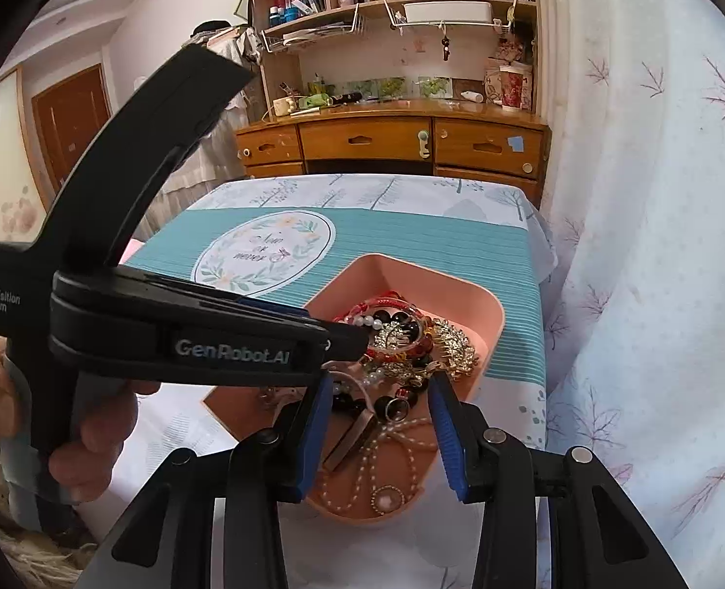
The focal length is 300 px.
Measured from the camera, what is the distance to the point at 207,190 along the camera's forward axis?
121.1 cm

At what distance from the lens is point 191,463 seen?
6.5 centimetres

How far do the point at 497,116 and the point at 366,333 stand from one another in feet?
2.835

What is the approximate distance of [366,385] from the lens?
0.625 feet

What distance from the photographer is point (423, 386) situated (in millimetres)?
188

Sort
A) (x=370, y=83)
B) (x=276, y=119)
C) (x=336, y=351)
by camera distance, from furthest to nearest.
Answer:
(x=370, y=83) → (x=276, y=119) → (x=336, y=351)

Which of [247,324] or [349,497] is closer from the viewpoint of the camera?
[247,324]

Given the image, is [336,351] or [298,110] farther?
[298,110]

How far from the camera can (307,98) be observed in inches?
46.56

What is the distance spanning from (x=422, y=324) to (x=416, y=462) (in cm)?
9.8

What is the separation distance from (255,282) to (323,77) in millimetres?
1469

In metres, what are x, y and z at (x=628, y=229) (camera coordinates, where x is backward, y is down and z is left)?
(-0.282, -0.096, -0.362)

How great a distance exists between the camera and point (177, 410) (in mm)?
206

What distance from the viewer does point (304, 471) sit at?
0.069 m

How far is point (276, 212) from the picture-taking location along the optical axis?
45.6cm

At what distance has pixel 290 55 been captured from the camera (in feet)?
3.790

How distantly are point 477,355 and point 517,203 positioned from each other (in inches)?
11.81

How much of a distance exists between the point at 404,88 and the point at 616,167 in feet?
4.044

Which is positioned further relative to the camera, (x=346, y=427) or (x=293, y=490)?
(x=346, y=427)

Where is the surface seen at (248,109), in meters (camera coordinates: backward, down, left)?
(-1.167, -0.894, 0.559)

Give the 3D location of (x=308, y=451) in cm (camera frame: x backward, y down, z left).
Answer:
(-7.6, 4.4, 1.6)

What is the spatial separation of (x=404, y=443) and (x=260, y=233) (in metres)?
0.349

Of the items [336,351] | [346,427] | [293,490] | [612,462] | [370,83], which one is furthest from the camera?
[370,83]
